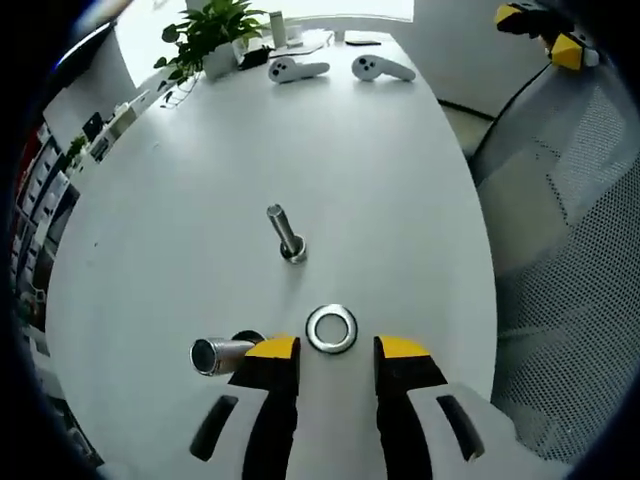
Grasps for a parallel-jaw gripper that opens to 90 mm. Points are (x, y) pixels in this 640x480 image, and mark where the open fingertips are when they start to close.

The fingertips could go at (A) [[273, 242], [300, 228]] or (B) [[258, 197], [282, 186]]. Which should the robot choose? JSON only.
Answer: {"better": "A", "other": "misses"}

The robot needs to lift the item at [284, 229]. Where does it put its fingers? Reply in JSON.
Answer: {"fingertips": [[250, 240], [327, 232]]}

